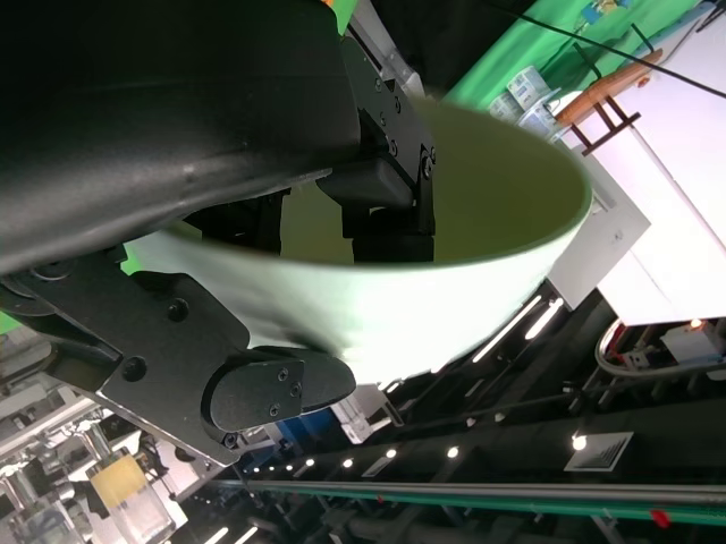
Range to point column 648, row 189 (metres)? approximately 1.64 m
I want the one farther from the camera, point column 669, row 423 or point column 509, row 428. point column 509, row 428
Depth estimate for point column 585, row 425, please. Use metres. approximately 4.24 m
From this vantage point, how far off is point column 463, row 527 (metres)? approximately 4.35 m
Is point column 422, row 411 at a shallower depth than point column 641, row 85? no
